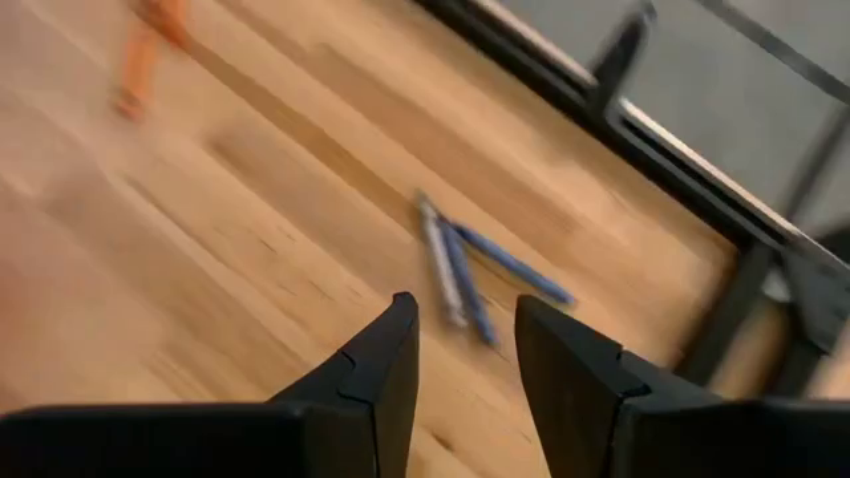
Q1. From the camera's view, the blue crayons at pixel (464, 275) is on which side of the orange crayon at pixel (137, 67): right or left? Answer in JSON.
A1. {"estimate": "right"}

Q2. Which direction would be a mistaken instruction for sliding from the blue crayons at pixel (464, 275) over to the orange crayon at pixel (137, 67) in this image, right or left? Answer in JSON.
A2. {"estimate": "right"}

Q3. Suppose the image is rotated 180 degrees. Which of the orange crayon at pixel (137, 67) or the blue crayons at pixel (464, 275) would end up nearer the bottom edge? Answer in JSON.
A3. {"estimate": "the orange crayon"}

